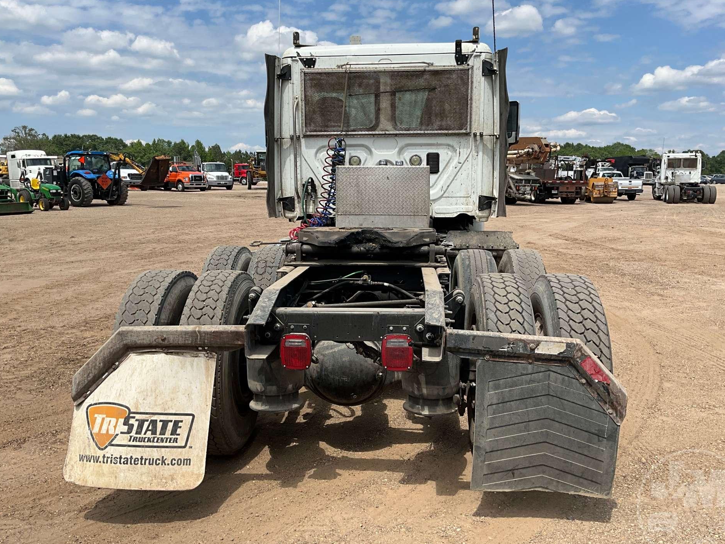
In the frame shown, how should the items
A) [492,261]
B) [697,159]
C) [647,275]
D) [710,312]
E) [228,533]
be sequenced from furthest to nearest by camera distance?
[697,159], [647,275], [710,312], [492,261], [228,533]

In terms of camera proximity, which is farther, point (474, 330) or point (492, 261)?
point (492, 261)

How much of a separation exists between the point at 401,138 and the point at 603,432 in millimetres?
3704

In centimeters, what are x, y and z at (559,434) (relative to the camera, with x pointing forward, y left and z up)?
(303, -98, -81)

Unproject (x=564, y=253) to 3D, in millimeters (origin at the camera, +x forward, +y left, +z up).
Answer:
(14179, -4703, 430)

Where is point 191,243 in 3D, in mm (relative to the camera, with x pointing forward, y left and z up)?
(15606, 4388, 740)

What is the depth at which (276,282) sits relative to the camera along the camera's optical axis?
400 cm

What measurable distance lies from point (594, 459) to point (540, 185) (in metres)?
28.6

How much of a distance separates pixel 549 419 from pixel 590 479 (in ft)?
1.18

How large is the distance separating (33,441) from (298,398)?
2025 mm

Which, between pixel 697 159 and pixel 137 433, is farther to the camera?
pixel 697 159

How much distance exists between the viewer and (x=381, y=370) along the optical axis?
3.79m

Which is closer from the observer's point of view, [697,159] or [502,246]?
[502,246]

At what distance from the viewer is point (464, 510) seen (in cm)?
326

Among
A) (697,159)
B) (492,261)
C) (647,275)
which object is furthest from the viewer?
(697,159)

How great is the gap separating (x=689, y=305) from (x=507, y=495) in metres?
6.50

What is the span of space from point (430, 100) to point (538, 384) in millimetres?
3548

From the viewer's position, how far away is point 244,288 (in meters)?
4.02

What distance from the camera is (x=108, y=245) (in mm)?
14886

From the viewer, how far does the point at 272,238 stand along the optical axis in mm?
16059

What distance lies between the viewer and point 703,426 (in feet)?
14.7

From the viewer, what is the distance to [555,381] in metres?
3.02

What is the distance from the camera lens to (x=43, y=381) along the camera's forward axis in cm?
543
